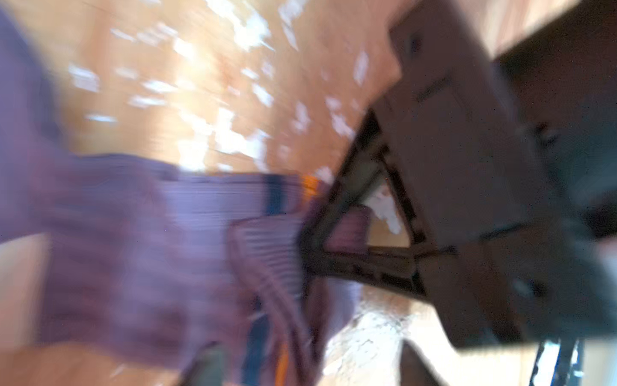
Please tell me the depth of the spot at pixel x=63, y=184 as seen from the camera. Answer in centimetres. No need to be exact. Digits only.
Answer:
14
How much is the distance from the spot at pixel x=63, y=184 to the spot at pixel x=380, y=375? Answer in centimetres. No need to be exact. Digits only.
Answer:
19
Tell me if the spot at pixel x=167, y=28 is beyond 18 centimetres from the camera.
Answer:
No.
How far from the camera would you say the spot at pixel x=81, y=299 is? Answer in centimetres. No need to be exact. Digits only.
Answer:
14
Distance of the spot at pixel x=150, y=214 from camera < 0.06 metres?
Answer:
No.
